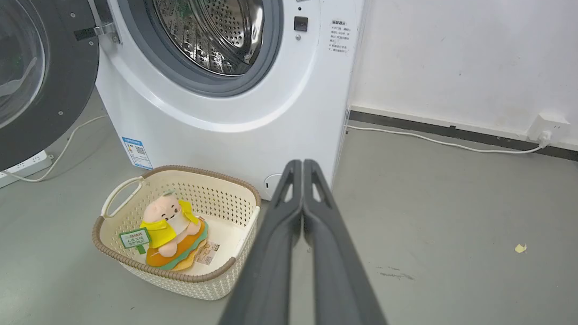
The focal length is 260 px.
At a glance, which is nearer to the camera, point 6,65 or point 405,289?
point 6,65

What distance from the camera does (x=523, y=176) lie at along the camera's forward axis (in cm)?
85.0

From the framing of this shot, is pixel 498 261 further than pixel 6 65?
Yes

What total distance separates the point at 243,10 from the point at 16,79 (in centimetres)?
57.5

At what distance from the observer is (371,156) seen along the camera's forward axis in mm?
928

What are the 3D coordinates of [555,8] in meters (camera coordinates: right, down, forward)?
(0.756, -0.435, 0.663)

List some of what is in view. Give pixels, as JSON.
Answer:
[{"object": "white power strip", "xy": [0, 177]}]

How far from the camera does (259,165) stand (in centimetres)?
64.0

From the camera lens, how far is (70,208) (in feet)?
2.41

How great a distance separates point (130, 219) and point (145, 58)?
1.169 ft

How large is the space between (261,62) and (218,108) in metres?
0.16

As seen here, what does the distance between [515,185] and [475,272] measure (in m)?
0.41

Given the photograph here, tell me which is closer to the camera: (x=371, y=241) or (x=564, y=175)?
(x=371, y=241)

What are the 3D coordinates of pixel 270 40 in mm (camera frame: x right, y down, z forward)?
(-33, -217, 455)

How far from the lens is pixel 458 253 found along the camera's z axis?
64.6 centimetres

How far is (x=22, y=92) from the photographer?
0.47 meters

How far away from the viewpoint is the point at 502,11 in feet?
2.33

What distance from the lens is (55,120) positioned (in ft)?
1.72
